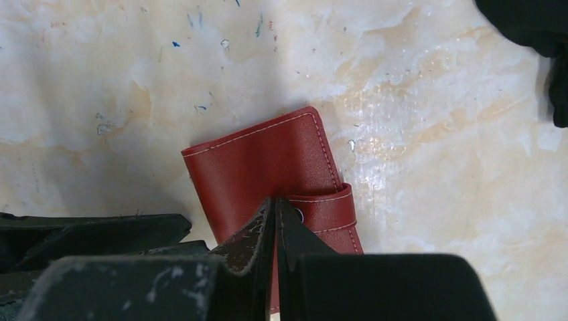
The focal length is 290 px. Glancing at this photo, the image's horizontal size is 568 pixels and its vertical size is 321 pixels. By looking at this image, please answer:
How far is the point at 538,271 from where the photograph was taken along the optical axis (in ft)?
0.575

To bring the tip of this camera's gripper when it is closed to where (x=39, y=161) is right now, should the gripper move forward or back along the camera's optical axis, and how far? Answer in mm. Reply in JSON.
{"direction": "forward", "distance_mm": 20}

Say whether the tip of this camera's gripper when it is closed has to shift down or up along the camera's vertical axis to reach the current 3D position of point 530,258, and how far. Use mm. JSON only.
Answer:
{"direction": "down", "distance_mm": 38}

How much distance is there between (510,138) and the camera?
0.510 feet

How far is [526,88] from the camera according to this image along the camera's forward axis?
0.149 m

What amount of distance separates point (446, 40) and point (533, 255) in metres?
0.140

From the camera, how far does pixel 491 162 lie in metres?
0.159

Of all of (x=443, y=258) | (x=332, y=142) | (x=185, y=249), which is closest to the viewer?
(x=443, y=258)

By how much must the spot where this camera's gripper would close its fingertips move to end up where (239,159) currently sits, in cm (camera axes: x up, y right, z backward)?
(2.2, -1.9, 0.0)

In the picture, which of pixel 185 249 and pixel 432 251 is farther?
pixel 432 251

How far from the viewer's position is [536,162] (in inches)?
6.23

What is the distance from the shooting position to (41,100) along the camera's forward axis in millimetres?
160

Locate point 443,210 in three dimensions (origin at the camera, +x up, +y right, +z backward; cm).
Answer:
(-2.8, 9.2, -16.7)

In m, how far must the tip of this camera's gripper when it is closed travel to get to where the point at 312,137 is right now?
0.038

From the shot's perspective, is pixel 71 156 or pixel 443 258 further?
pixel 71 156

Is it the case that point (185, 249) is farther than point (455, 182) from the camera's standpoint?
No

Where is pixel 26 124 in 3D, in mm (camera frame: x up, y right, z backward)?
(22, -147, -163)

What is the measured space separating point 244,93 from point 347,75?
0.055 meters

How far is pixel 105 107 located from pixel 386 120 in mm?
154

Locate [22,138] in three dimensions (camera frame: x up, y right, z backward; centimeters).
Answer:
(1.4, -15.2, -16.6)

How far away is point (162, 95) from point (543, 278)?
25.1 cm

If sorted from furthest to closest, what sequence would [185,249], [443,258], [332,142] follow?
[332,142] > [185,249] > [443,258]

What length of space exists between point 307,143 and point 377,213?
62mm

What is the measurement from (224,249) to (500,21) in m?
0.162

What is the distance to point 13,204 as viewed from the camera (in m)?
0.177

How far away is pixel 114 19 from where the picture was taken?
147 mm

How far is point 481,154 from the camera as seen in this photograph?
15.8 centimetres
